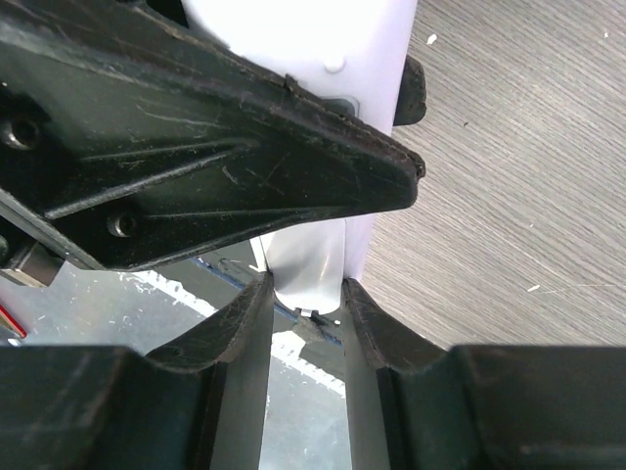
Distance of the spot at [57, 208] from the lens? Around 3.2 in.
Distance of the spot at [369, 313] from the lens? Around 3.9 in.
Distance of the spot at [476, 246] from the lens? Around 10.6 in.
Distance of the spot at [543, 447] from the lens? Around 1.2 in.
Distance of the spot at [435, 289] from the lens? Around 11.8 in.
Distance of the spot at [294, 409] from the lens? Around 17.7 in.
